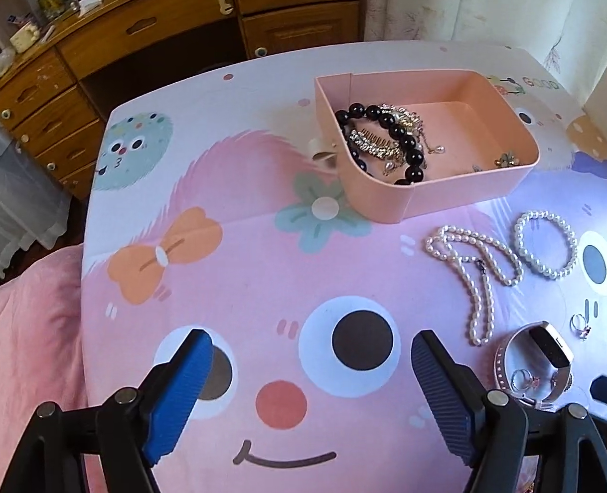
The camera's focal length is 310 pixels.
The spot at (168, 414) from the spot at (504, 279), distance? Answer in inches. Round it. Number only.
Answer:
9
Which is nearer to us in this shot, the spot at (84, 246) or the spot at (403, 30)?
Answer:
spot at (84, 246)
Determine whether the spot at (134, 336) or the spot at (168, 414) is closer to the camera.
Answer:
spot at (168, 414)
How far back from the lens is the spot at (521, 237)? Answer in inches. Round it. Number only.
Answer:
8
How far into the scene is the spot at (504, 279), counting from the camera? Answer in inches. Round it. Number only.
Answer:
8
Depth estimate for the spot at (250, 333), please. Answer in inches. Round it. Number only.
Answer:
8
